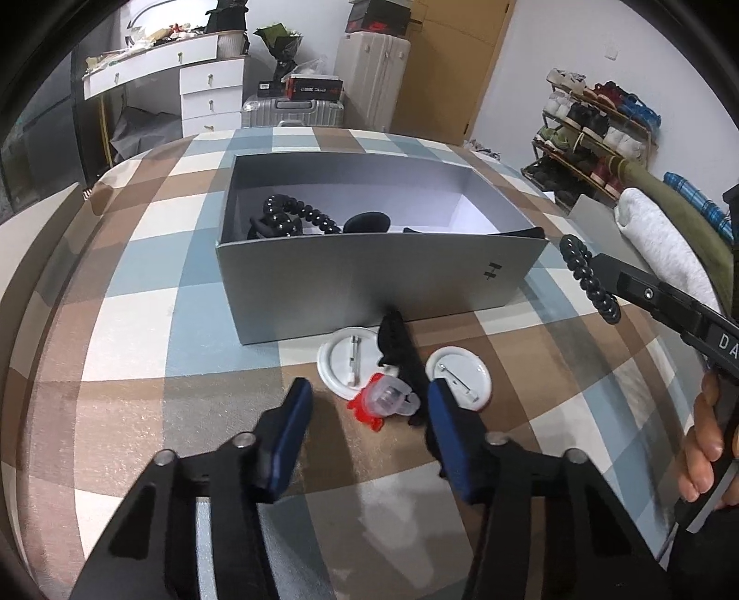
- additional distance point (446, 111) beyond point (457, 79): 9.2 in
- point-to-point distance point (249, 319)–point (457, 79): 95.0 in
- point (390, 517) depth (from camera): 4.0 in
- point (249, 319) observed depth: 4.9 in
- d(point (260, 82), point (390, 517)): 62.7 in
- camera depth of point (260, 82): 37.8 in
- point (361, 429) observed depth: 5.0 in
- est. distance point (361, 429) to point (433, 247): 3.6 in
